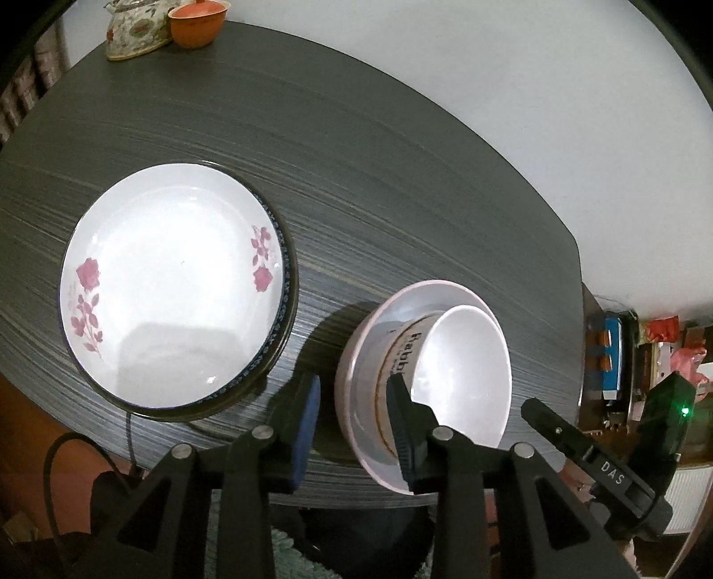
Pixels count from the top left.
Which is more close to camera, the spot at (523, 270) or the spot at (350, 156)? Reply in plain English.
Answer: The spot at (350, 156) is in front.
Is the spot at (496, 164) nearer than 0.7 m to the camera or not?
Answer: Yes
what depth is the spot at (196, 256) at
Reply in plain English.
Answer: The camera is 0.16 m from the spot at (196, 256).
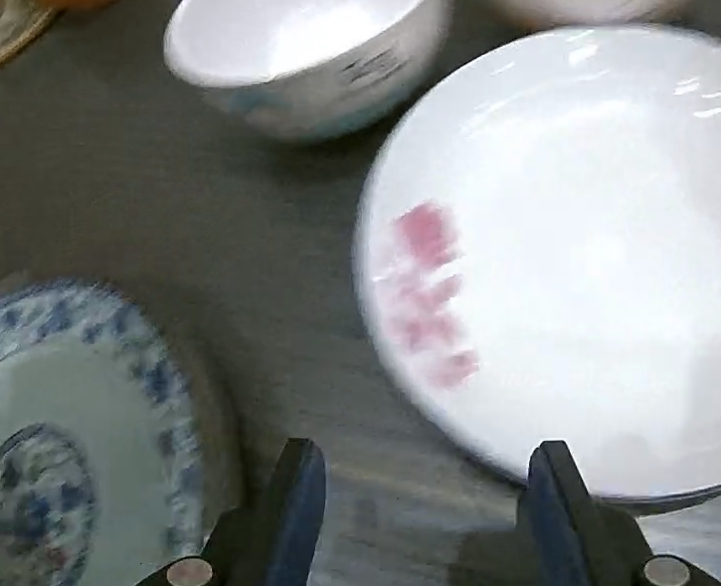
Which is more close to camera, the spot at (180, 381) or the spot at (225, 252)? Reply in plain English.
Answer: The spot at (180, 381) is in front.
Is the spot at (231, 131) nearer than 0.2 m to the camera or not?
Answer: No
what depth is the spot at (181, 561) at
Reply in plain English.
Answer: The camera is 0.08 m from the spot at (181, 561).
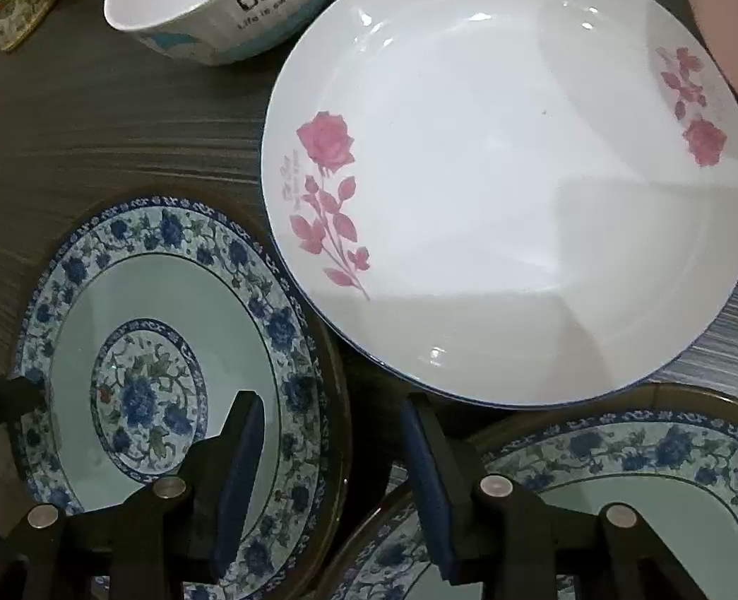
Which is more close to camera, the spot at (21, 126) or the spot at (75, 159)? Reply in plain English.
Answer: The spot at (75, 159) is in front.
Is the spot at (611, 519) nearer than 0.1 m to the camera or not?
Answer: Yes
what depth is the spot at (566, 481) at
Reply in plain English.
Answer: The camera is 0.11 m from the spot at (566, 481).
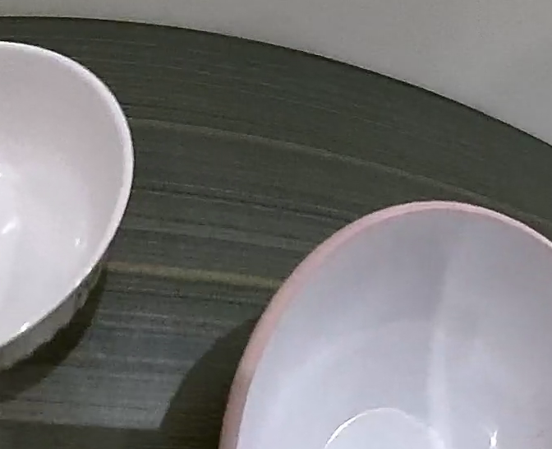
Which is more close to camera, the spot at (43, 186) or the spot at (393, 128)? Reply in plain English.
Answer: The spot at (43, 186) is in front.
Is the spot at (99, 145) nearer than 0.1 m to the camera or not?
Answer: No
what depth is the spot at (429, 143) at
Reply in plain English.
Answer: The camera is 0.29 m from the spot at (429, 143).
